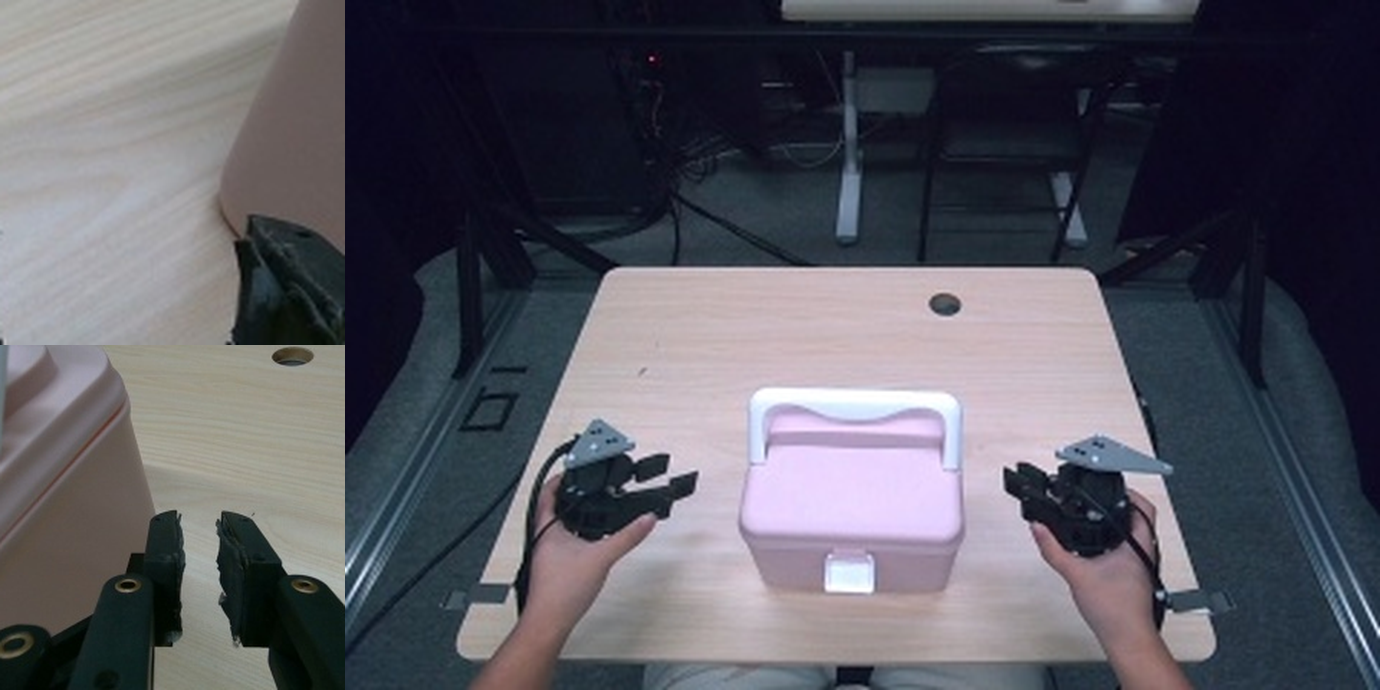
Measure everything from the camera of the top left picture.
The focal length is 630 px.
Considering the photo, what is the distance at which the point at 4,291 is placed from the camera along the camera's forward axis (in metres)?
0.19

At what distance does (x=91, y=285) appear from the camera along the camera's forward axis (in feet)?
0.66

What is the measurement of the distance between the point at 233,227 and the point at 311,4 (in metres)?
0.08

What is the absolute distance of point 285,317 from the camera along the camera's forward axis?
9.3 centimetres

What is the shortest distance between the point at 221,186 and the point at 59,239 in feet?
0.19

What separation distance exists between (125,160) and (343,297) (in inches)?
6.39

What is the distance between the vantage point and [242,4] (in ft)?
1.05

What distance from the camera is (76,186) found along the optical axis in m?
0.23

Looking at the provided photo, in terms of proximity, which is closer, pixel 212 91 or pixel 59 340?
pixel 59 340

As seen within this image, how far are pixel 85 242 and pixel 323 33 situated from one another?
0.321ft

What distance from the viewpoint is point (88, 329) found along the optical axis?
192 mm

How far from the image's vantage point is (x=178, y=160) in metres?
0.25

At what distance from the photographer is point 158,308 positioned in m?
0.20

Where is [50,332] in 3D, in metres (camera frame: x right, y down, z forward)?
(-0.038, 0.049, 0.188)

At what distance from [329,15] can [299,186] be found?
50 mm

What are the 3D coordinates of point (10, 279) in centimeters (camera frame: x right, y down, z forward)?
(-5.2, 3.4, 19.5)

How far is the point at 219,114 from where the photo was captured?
10.52 inches

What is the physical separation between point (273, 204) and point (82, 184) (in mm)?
68

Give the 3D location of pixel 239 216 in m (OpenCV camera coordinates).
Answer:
(0.021, 0.015, 0.219)
